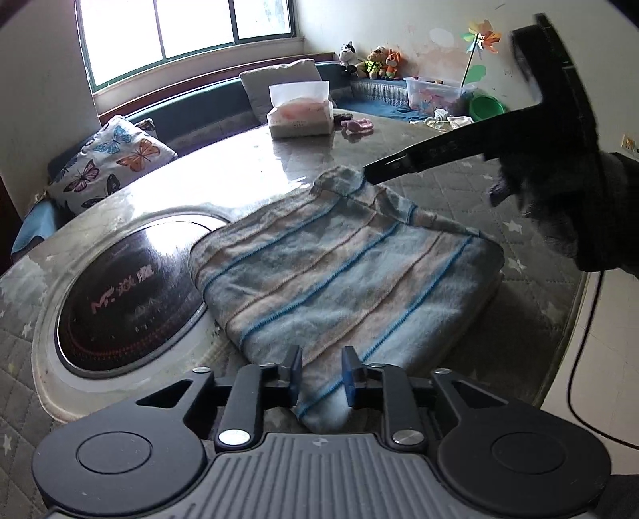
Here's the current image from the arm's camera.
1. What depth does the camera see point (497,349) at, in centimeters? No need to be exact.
19 cm
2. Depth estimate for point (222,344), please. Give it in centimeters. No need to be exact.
21 cm
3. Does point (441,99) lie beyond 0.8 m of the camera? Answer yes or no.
yes
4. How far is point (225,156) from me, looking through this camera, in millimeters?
502 mm
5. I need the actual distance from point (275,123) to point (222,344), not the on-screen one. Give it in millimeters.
468 mm
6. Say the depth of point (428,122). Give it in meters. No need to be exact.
1.40 m
